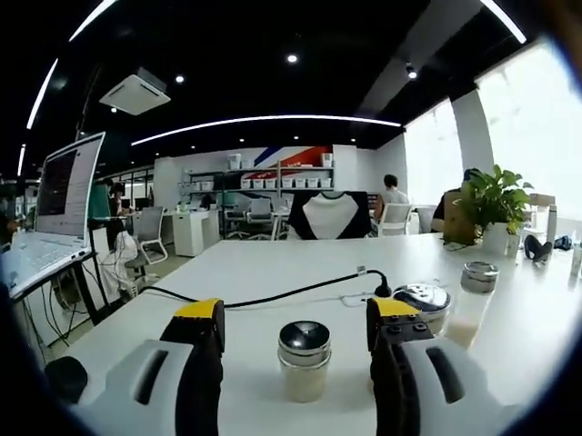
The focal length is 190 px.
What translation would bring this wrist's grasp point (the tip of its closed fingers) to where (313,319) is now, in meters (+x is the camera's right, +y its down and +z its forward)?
(0.029, 0.122, 0.164)

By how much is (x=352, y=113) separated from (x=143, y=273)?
455.3 centimetres

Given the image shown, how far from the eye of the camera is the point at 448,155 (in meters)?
2.24

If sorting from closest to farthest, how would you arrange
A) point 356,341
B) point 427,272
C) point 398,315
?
point 398,315
point 356,341
point 427,272

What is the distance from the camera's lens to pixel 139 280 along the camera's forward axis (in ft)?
4.87

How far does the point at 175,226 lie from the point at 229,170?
247.3 centimetres

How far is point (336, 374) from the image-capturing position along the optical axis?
0.533 feet

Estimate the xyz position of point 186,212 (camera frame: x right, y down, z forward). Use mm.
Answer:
(-1956, -83, 2977)

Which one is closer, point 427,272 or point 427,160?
point 427,272

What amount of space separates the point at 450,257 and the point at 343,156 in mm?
4663

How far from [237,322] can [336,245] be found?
23.75 inches

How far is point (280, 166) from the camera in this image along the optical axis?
15.740ft

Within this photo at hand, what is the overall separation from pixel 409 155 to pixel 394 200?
202.5 centimetres

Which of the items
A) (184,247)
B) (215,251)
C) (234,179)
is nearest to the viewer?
(215,251)

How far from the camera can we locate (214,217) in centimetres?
363.9

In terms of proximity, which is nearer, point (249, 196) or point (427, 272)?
point (427, 272)

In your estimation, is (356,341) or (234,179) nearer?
(356,341)

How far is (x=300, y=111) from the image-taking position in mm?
3625

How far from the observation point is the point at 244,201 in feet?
15.97

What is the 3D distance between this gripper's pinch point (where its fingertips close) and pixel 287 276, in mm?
371

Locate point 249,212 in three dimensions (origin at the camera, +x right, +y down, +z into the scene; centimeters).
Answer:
(-109.9, -10.8, 429.0)

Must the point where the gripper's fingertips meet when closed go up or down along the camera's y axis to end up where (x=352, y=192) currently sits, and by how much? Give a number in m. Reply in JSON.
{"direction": "up", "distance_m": 0.192}

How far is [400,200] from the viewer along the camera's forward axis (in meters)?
2.21

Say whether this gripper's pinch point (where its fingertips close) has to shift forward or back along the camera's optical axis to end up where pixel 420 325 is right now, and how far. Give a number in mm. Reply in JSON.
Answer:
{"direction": "back", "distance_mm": 67}

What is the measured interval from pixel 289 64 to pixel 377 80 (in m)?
1.32

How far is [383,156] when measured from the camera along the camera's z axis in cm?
463.6

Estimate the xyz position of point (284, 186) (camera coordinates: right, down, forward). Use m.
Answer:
(-0.339, -0.763, 4.790)
